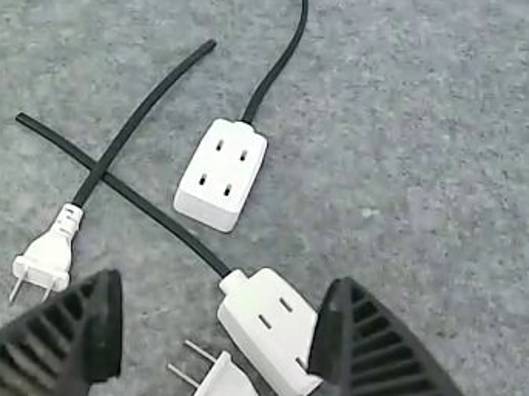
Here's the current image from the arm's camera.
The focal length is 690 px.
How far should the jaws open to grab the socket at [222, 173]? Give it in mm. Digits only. 30
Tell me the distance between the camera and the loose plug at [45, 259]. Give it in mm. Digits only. 289
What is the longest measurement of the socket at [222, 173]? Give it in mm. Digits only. 52
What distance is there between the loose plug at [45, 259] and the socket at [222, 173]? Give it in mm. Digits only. 85
